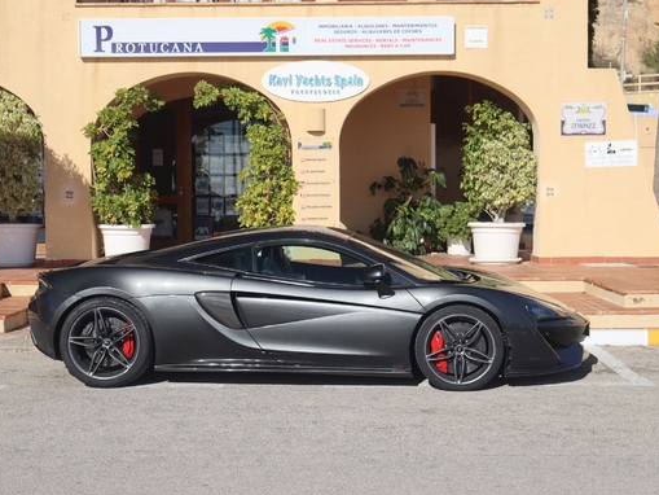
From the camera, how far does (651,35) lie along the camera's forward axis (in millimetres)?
75933

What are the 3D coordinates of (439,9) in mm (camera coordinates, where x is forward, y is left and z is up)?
(13117, -1597, 3448)

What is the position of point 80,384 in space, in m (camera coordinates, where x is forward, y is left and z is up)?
(6.74, 1.85, -1.02)

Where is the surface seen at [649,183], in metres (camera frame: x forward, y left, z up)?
(13.33, -4.70, 0.94)

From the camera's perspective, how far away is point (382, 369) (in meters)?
6.47

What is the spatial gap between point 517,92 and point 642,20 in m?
69.6

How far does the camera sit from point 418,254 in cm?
1484

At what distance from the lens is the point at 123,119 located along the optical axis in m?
12.9

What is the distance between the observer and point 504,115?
13.8 m

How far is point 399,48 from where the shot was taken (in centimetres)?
1307

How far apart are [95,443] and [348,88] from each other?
8.80m

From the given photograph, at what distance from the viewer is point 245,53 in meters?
13.0

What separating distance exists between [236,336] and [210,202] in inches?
390

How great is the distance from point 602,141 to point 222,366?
859cm

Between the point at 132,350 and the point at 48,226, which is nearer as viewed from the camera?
the point at 132,350

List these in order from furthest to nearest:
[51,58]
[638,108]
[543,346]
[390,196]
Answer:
[638,108], [390,196], [51,58], [543,346]

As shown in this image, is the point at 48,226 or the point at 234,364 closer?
the point at 234,364

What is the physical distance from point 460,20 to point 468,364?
7.89 meters

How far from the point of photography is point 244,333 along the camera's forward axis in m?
6.47

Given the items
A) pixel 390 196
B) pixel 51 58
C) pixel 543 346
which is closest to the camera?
pixel 543 346

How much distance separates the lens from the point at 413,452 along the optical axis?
5.01 m

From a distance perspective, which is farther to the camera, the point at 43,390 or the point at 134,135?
the point at 134,135

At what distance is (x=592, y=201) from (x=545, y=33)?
101 inches
